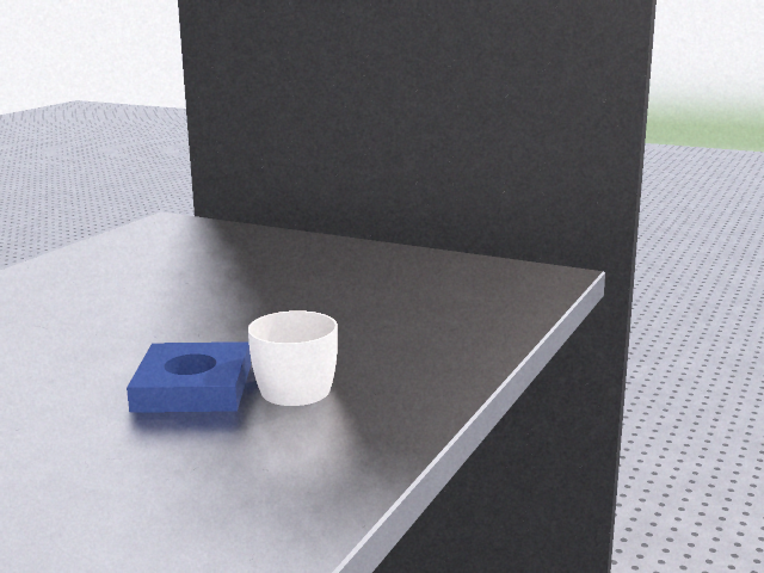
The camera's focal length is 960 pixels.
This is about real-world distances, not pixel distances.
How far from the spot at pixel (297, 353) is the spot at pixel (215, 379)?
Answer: 7.0 cm
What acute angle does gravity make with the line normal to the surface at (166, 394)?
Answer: 90°
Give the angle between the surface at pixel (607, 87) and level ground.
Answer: 90°
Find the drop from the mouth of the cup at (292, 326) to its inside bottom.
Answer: 5.2 cm
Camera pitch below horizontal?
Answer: 19°
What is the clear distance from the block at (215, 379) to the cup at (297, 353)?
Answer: 0.9 cm
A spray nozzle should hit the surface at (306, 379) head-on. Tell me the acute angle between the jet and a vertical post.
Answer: 82°
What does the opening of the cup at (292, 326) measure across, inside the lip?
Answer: 6.5 cm
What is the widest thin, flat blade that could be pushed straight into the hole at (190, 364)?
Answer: 4.1 cm
